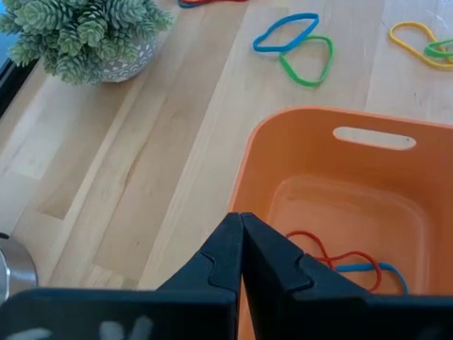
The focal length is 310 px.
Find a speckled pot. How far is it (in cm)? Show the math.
Pixel: (120, 70)
Edge pixels: (103, 80), (156, 45)
Size in pixels = √((156 - 103)² + (80 - 45)²) = 64 px
Real size ≈ 6.5 cm
Depth = focal length · real size / size in pixels = 310 · 6.5 / 64 = 31.5 cm
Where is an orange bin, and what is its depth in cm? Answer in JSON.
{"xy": [394, 202], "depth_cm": 23.1}
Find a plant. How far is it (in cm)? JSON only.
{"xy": [82, 33], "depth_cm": 23.5}
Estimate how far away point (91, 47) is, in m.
0.263
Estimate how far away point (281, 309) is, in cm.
6.1
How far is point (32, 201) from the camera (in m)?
0.296
